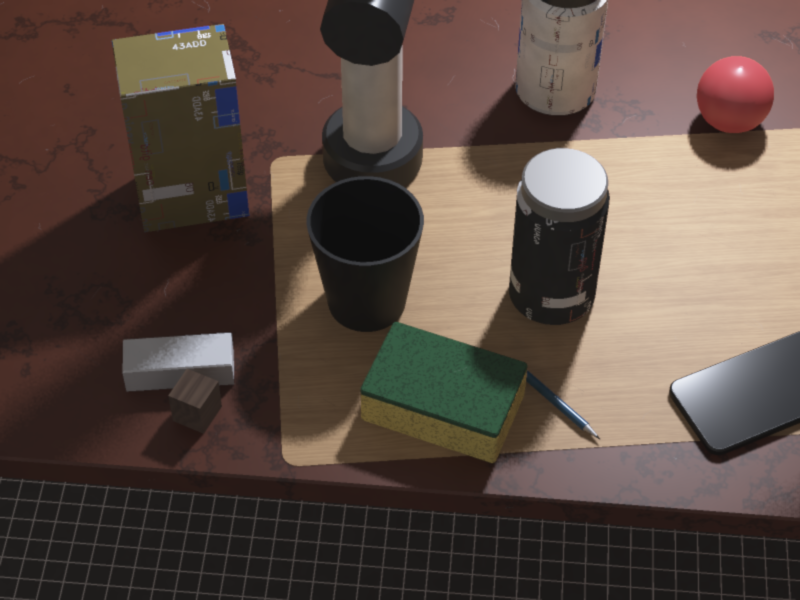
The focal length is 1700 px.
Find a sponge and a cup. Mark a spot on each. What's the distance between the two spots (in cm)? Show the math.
Sponge: at (443, 391), depth ~ 128.5 cm
Cup: at (365, 235), depth ~ 137.8 cm
Offset in the image plane ~ 13.6 cm
Depth offset = 137.8 - 128.5 = 9.3 cm
Total distance = sqrt(offset in the image plane**2 + depth offset**2) = sqrt(13.6**2 + 9.3**2) = 16.5 cm
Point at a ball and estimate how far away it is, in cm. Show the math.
Pixel: (735, 94)
Edge pixels: (708, 122), (762, 67)
Span in the image = sqrt((762 - 708)**2 + (122 - 67)**2) = 77 px
True span ~ 6.5 cm
Distance from the camera = focal length * true span / span in the image = 1700 * 6.5 / 77 = 143.5 cm
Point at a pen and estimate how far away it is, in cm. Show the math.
Pixel: (559, 404)
Edge pixels: (526, 375), (599, 438)
Span in the image = sqrt((599 - 526)**2 + (438 - 375)**2) = 96 px
True span ~ 7.8 cm
Distance from the camera = focal length * true span / span in the image = 1700 * 7.8 / 96 = 138.1 cm
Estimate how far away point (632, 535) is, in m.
2.054
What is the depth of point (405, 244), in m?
1.360
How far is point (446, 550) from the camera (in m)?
2.040
